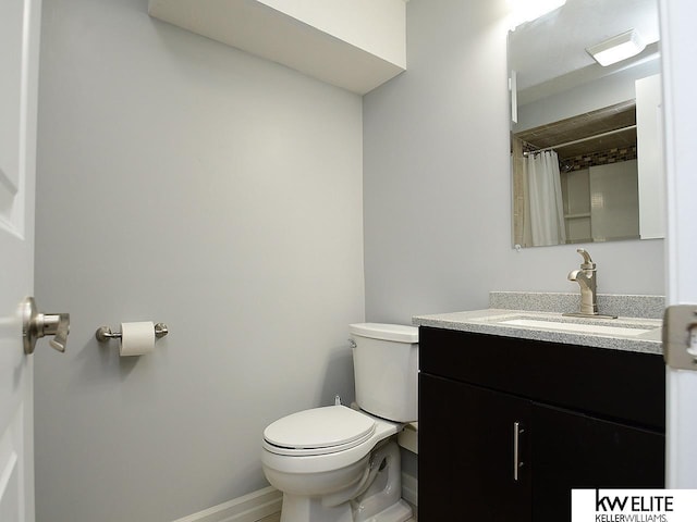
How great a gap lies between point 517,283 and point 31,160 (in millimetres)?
1530

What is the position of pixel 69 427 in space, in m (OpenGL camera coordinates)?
(-0.99, -0.59, -1.36)

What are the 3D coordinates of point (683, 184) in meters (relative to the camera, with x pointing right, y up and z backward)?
(0.35, 0.08, -0.40)

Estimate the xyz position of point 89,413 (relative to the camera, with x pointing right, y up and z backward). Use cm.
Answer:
(-94, -56, -140)

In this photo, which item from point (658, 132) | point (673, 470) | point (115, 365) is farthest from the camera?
point (115, 365)

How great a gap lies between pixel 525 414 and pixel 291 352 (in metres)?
1.20

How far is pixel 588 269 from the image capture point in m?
1.29

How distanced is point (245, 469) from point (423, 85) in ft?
6.66

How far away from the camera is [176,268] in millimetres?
1615

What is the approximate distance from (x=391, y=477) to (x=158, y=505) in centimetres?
100

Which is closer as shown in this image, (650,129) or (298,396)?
(650,129)

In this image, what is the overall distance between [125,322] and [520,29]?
1.95 metres

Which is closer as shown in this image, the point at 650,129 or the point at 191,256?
the point at 650,129

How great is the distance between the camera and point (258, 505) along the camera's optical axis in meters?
1.75

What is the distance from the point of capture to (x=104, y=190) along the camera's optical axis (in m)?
1.46

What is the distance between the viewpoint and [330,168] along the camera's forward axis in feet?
6.98

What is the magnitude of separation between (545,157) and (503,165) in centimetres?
16

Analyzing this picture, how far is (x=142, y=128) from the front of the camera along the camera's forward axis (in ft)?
5.09

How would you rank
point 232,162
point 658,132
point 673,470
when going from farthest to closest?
point 232,162
point 658,132
point 673,470

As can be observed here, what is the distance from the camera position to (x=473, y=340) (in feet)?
3.70

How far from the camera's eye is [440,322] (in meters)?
1.23

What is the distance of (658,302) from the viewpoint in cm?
119

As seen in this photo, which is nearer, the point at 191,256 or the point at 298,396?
the point at 191,256
